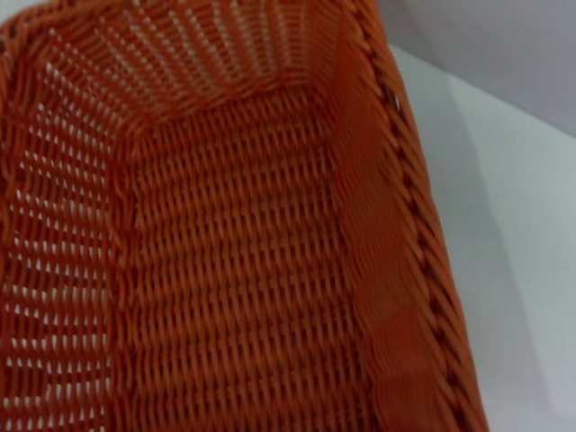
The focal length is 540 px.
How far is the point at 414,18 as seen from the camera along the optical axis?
0.33 metres

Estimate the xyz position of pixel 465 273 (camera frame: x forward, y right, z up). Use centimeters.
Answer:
(31.7, 9.9, -3.2)

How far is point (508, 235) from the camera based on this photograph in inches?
12.55

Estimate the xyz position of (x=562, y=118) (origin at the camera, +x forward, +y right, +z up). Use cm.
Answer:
(32.1, 15.7, 5.8)

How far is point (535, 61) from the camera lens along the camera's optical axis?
29.4 centimetres

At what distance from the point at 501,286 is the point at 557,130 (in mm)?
103

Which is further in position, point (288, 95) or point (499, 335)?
point (288, 95)

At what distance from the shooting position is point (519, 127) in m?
0.34

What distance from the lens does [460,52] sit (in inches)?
13.06

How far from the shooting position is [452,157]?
13.53 inches

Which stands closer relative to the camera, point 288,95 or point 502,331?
point 502,331

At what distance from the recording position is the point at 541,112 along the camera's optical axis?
0.33 meters

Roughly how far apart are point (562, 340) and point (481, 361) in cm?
4.3

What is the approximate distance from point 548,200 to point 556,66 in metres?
0.08

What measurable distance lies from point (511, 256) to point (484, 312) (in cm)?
3.6

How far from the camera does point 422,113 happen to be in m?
0.36

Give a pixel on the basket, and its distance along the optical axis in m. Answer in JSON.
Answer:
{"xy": [235, 270], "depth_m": 0.346}
